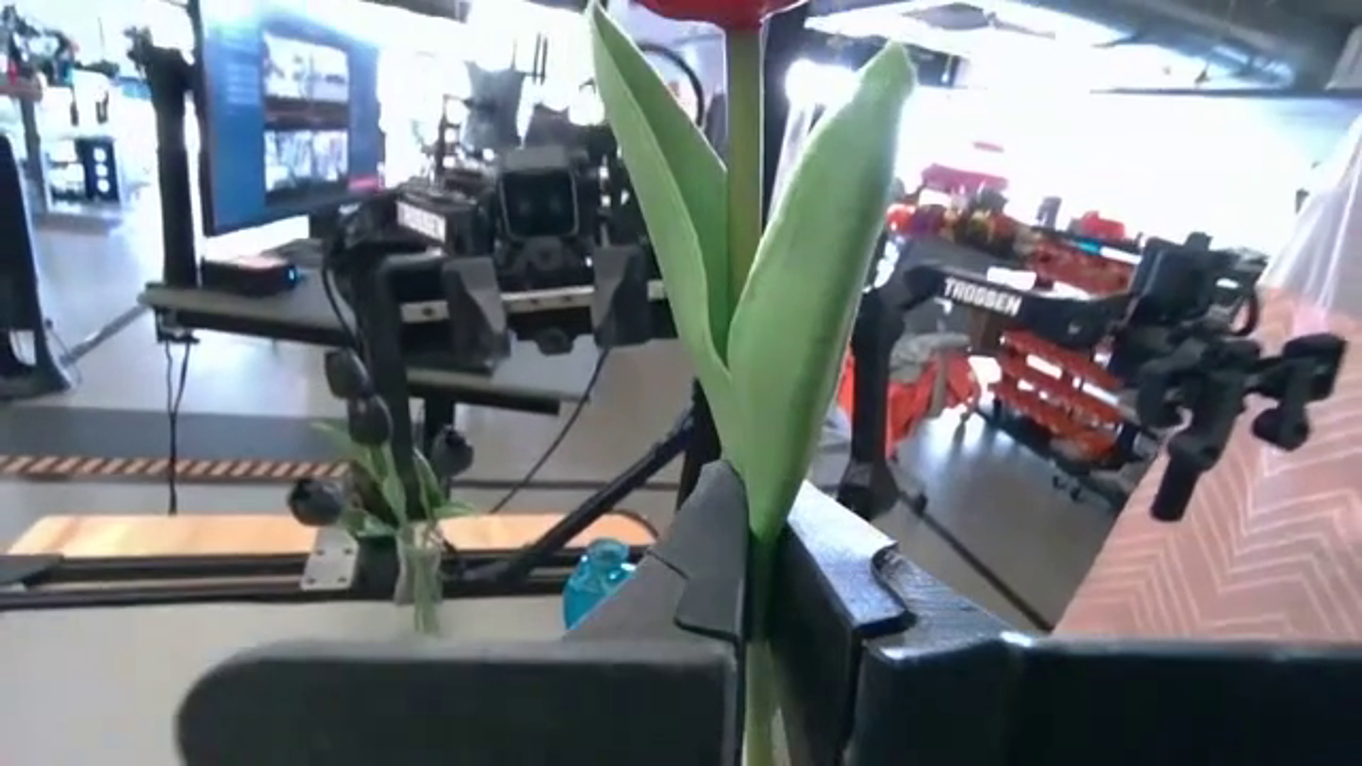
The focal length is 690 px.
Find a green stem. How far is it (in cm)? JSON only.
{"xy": [745, 41], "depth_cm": 9.8}
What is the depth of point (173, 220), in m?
1.163
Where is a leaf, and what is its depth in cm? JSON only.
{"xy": [801, 296], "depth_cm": 8.3}
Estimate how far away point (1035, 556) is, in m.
2.824
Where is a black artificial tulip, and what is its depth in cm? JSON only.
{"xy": [313, 496], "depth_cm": 49.5}
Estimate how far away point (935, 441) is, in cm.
380.6
